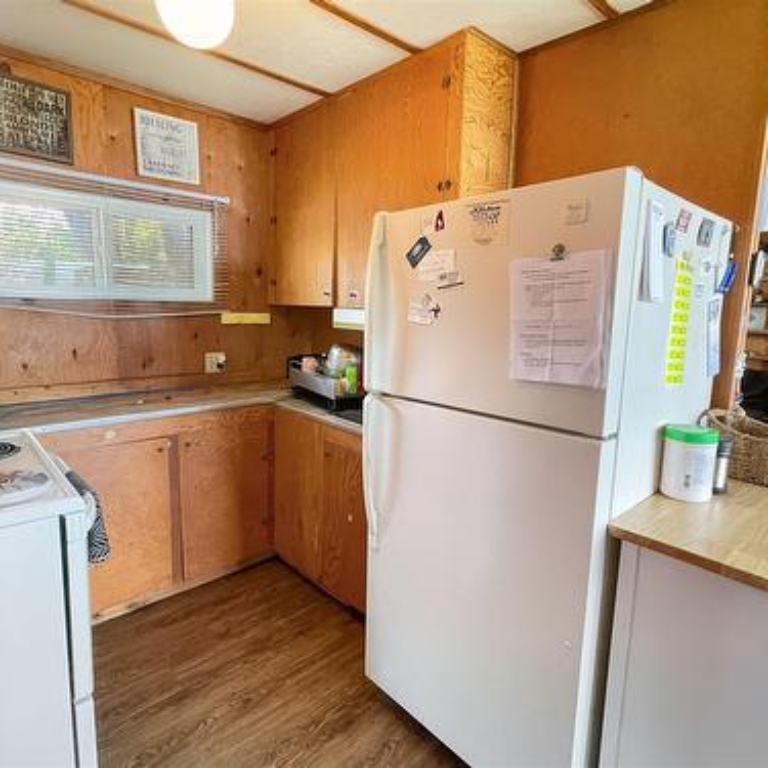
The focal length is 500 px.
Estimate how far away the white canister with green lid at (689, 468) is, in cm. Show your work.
Opposite edges: (688, 423), (688, 502)
Physical size ≈ 20.4 cm
Size in pixels = 502 - 423 = 79 px
Depth = focal length * physical size / size in pixels = 500 * 20.4 / 79 = 129.1 cm
